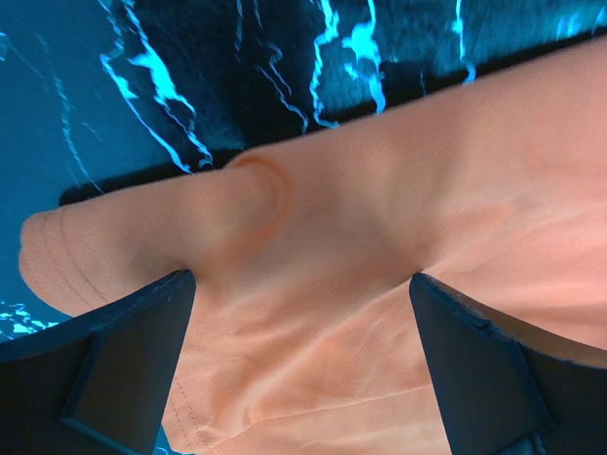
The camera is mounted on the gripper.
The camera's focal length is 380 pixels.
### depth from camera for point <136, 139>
I'd say 0.13 meters.

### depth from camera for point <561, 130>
I'd say 0.13 meters.

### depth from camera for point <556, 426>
I'd say 0.06 meters.

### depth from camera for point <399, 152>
I'd say 0.13 meters.

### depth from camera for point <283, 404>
I'd say 0.19 meters.

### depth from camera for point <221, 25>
I'd say 0.12 meters.

